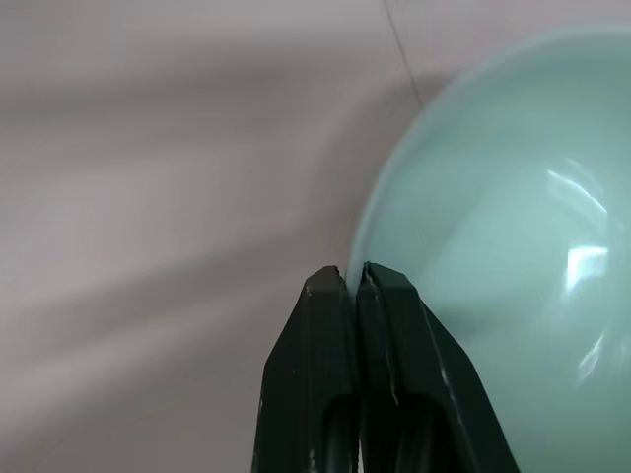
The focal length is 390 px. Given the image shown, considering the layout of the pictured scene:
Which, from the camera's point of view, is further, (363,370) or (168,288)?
(168,288)

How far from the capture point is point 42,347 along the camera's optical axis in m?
0.104

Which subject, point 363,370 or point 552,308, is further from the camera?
point 552,308

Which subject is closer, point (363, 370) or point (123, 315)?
point (363, 370)

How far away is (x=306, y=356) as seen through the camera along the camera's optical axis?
0.063 metres

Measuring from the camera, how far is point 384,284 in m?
0.078

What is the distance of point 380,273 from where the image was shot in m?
0.084

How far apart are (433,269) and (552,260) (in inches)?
1.83

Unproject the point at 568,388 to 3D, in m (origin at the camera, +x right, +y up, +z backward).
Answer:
(0.089, -0.053, -0.132)

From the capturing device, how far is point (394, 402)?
6.1cm

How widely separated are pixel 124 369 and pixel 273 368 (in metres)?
0.070

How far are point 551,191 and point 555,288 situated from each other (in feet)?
0.108

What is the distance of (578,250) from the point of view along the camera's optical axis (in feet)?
0.432

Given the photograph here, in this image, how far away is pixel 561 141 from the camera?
12.1 centimetres

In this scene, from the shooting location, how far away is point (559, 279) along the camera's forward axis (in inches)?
5.16

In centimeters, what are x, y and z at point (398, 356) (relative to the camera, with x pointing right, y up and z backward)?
(1.4, -2.0, -6.3)

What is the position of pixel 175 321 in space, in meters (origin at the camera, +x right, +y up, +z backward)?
(-0.041, -0.026, -0.118)

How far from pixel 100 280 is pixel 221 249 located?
0.119 feet

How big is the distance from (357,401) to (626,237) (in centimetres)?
12.6

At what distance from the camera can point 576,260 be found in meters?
0.132
